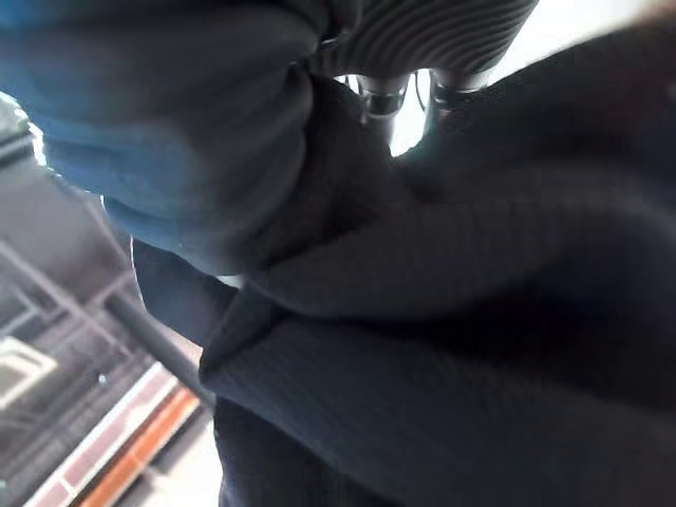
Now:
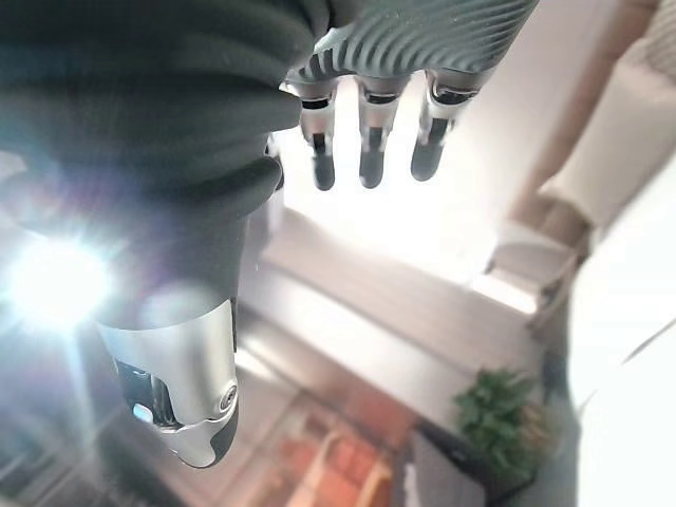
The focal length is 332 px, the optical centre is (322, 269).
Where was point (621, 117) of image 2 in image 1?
out of view
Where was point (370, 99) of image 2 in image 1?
on the gripper
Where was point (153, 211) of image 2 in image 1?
moved
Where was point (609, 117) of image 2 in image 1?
out of view
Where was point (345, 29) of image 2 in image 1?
moved
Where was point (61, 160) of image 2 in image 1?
moved
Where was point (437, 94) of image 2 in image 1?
on the gripper
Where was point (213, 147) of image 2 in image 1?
on the gripper
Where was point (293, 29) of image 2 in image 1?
on the gripper
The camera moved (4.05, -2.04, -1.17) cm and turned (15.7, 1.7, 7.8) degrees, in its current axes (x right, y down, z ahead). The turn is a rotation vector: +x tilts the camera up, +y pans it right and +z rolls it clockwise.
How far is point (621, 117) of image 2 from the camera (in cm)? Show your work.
In image 1: out of view, so can't triangulate
Depth ≈ 109.4 cm
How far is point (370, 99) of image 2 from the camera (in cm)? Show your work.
In image 1: it moves with the camera, so can't triangulate
Depth ≈ 14.1 cm
